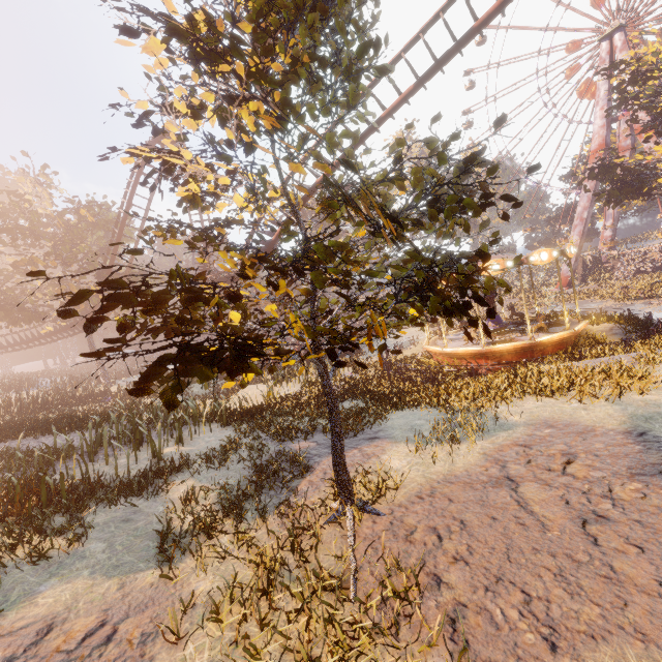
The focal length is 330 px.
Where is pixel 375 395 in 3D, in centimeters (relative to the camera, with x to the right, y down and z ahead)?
(183, 263, 1347)

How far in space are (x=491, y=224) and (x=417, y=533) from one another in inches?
3418

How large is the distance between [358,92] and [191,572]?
6.62 m

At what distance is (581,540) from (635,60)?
3590 cm

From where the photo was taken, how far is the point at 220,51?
3559mm

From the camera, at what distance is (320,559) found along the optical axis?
466 centimetres

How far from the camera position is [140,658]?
3.38 metres

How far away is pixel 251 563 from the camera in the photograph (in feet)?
15.5

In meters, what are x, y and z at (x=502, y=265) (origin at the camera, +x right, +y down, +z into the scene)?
(7.35, -2.82, 14.20)

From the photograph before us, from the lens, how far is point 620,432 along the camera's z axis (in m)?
6.28

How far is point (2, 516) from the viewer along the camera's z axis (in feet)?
20.8

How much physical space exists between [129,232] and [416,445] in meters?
36.7

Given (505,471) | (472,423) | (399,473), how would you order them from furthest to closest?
(472,423), (399,473), (505,471)

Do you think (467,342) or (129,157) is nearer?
(129,157)

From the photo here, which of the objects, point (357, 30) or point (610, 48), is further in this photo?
point (610, 48)

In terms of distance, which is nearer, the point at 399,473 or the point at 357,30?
the point at 357,30

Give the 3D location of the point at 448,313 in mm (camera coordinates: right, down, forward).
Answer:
(1242, -181, 3502)

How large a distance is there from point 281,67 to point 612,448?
7821 millimetres

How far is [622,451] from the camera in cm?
571

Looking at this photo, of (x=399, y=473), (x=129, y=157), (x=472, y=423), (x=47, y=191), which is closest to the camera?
(x=129, y=157)

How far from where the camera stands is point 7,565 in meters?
4.94

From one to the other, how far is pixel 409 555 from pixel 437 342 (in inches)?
633

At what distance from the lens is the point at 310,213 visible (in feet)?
194
